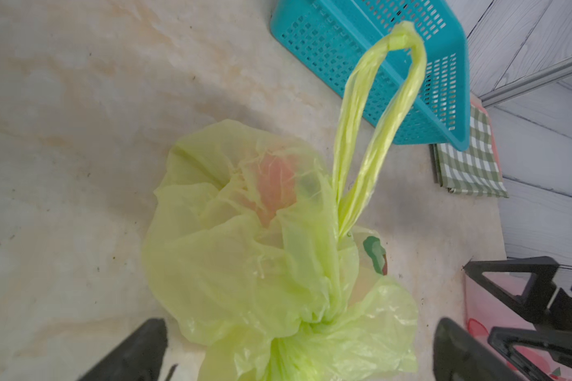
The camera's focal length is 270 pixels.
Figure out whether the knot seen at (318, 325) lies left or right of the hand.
Right, no doubt.

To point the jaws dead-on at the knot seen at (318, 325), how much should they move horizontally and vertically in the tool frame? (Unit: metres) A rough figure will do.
Move 0.01 metres right and 0.04 metres down.

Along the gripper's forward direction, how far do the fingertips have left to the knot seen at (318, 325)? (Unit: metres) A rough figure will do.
About 0.03 metres.

